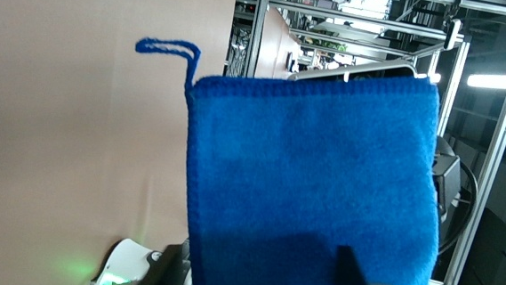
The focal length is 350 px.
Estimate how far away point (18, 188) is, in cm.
53.8
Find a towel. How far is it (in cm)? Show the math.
Position in the image: (315, 192)
Endpoints: (188, 195), (436, 195)
Span in pixels = 436 - 188 = 248 px
Real span ≈ 11.0 cm
Distance = focal length * real span / span in pixels = 350 * 11.0 / 248 = 15.5 cm
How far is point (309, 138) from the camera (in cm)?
15.4
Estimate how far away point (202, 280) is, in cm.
14.4
